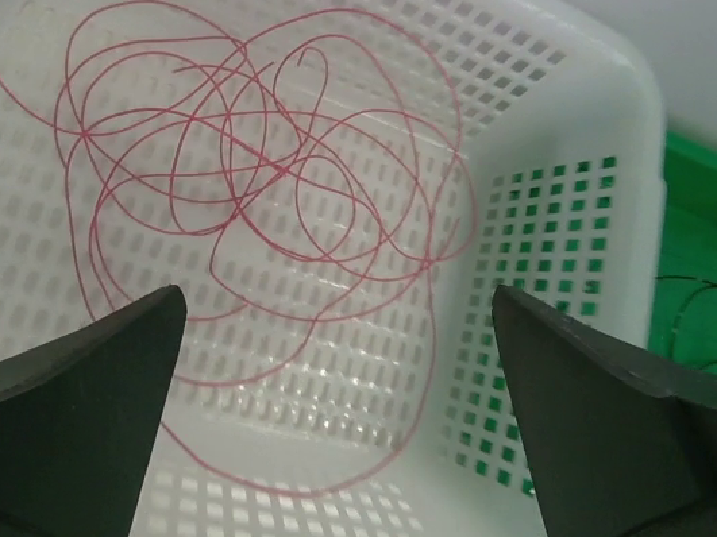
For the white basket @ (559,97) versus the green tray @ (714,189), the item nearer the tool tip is the white basket.
